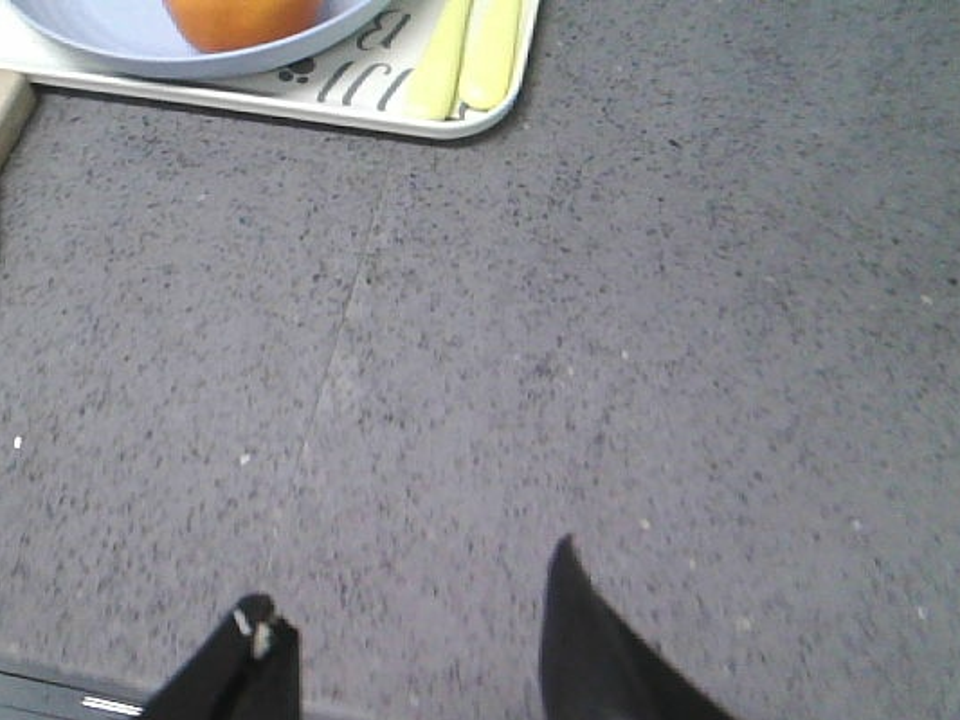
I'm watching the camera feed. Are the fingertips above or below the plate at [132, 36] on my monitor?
The fingertips appear below the plate at [132, 36] in the photo.
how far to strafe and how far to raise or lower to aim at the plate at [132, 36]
13.5 cm to the left and 8.9 cm up should do it.
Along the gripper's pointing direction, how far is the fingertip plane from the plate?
The plate is 37.6 cm ahead.
